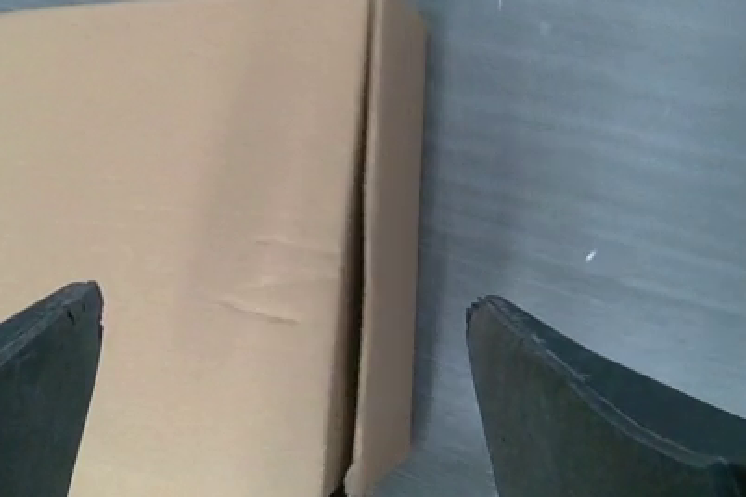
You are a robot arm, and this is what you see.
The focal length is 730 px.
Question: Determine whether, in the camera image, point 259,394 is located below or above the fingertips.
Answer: Below.

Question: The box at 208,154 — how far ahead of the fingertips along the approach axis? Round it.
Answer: Roughly 11 cm.

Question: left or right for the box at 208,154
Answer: Left.

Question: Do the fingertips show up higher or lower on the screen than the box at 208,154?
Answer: Lower.

